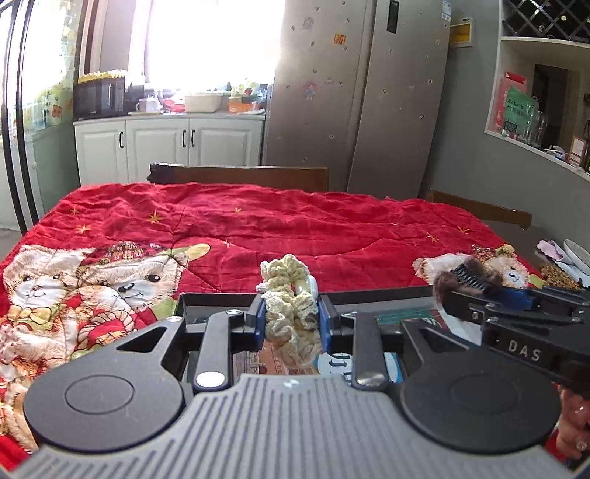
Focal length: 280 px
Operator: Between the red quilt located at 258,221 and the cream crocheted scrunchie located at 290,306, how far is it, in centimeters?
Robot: approx. 28.9 centimeters
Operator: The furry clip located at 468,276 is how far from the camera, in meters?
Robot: approx. 0.185 meters
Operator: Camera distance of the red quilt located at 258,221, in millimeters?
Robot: approx. 416 millimeters
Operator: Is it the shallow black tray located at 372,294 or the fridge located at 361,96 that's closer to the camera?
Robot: the shallow black tray
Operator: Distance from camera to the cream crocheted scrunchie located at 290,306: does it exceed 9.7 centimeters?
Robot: yep
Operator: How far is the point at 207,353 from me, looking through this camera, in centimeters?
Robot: approx. 7.3 centimeters
